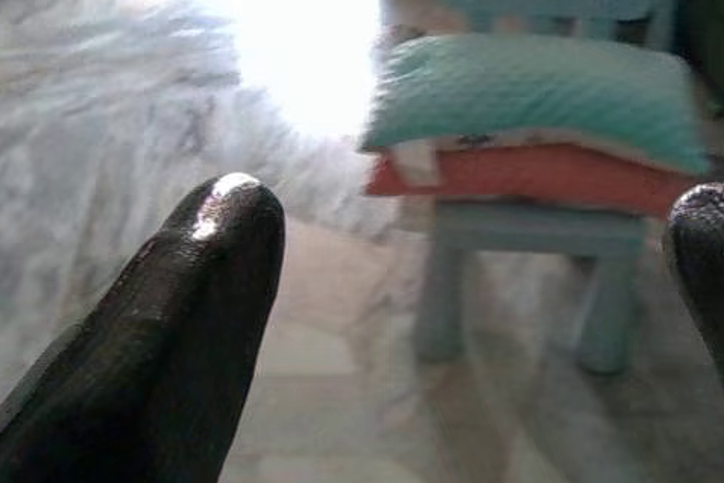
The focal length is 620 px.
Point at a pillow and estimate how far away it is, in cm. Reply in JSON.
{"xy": [471, 90], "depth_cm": 79.7}
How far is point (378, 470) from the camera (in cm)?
87.1
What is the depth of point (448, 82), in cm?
81.0
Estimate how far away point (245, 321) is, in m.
0.09
